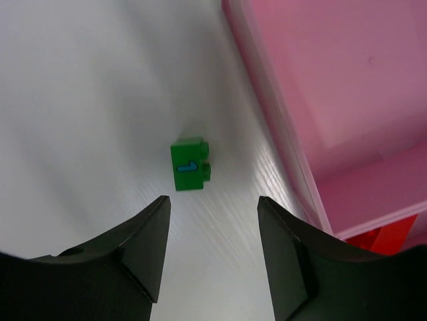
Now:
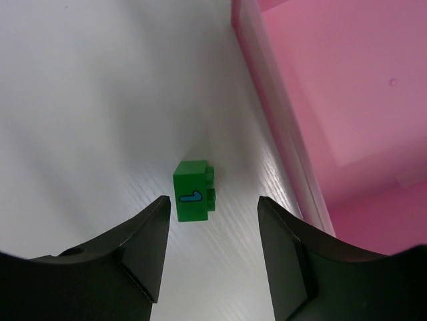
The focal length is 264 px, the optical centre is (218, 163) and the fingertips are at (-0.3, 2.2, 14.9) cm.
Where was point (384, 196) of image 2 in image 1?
[368, 169]
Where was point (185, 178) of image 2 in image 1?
[182, 149]
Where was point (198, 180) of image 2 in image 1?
[193, 151]
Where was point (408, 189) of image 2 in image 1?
[389, 160]
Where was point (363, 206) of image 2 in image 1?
[349, 181]
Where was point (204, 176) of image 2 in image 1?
[199, 147]
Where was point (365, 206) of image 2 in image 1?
[351, 180]
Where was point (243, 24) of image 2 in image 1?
[233, 9]
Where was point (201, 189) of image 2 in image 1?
[197, 159]
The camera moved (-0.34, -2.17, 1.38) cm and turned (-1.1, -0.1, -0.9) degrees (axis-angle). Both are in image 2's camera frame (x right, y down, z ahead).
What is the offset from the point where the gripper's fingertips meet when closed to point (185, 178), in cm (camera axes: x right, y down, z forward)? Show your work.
Match in image 1: (182, 149)
Lens distortion: small
Corrected for the turn = (182, 149) rotated by (1.1, 0.1, 0.9) degrees = (183, 143)
Disparity in y = 143 - 178 = -35 px
Pixels from centre = 143 - 163 = -20 px
Depth = (focal length · move down - pixels from centre · move ahead) / disparity = (264 · (-2.17) - (-20) · 1.38) / (-35) = (-572.88 - (-27.6)) / (-35) = -545.28 / (-35) = 15.6 cm
Right of the camera = (x - centre x) · depth / focal length = (185 - 218) · 15.6 / 264 = -1.9 cm
Down from the camera = (y - centre y) · depth / focal length = (178 - 163) · 15.6 / 264 = 0.9 cm
Offset = (right, down, depth) - fingertips = (-1.9, 0.9, 15.6) - (-0.3, 2.2, 14.9) = (-1.6, -1.3, 0.7) cm
Is that point where the fingertips would close? maybe
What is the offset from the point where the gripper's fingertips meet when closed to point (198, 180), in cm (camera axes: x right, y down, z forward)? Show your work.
Match in image 1: (193, 151)
Lens distortion: small
Corrected for the turn = (193, 151) rotated by (1.1, 0.1, 0.9) degrees = (194, 146)
Disparity in y = 146 - 180 = -34 px
Pixels from centre = 146 - 163 = -17 px
Depth = (focal length · move down - pixels from centre · move ahead) / disparity = (264 · (-2.17) - (-17) · 1.38) / (-34) = (-572.88 - (-23.46)) / (-34) = -549.42 / (-34) = 16.2 cm
Right of the camera = (x - centre x) · depth / focal length = (198 - 218) · 16.2 / 264 = -1.2 cm
Down from the camera = (y - centre y) · depth / focal length = (180 - 163) · 16.2 / 264 = 1.0 cm
Offset = (right, down, depth) - fingertips = (-1.2, 1.0, 16.2) - (-0.3, 2.2, 14.9) = (-0.9, -1.2, 1.3) cm
Is that point where the fingertips would close? no
